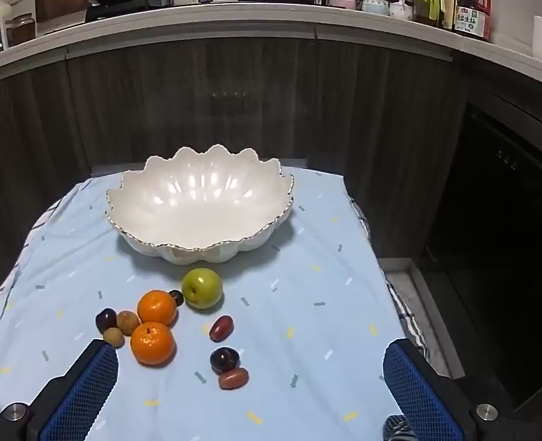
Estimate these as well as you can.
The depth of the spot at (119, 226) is 43.2cm.
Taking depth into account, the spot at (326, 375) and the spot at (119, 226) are 33.5cm apart.
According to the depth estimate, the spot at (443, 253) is 86.2cm from the camera.
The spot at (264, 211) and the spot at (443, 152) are 59.5cm apart.
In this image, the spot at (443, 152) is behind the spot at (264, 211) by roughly 28.7cm.
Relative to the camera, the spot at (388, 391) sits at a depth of 28.9cm.
